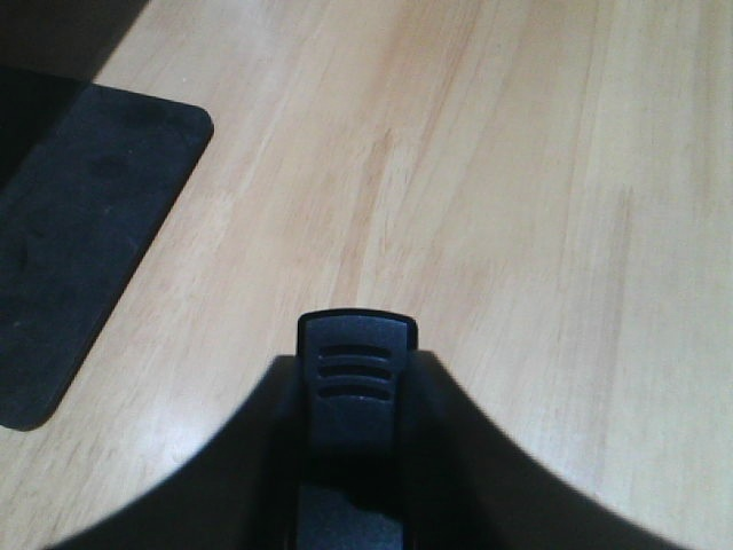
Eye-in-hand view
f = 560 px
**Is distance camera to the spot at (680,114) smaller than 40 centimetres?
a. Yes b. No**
a

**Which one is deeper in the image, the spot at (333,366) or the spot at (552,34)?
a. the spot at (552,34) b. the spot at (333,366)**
a

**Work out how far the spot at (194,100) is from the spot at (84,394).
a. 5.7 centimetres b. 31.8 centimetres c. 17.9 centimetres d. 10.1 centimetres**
c

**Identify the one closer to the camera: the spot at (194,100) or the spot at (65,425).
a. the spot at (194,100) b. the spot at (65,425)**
b

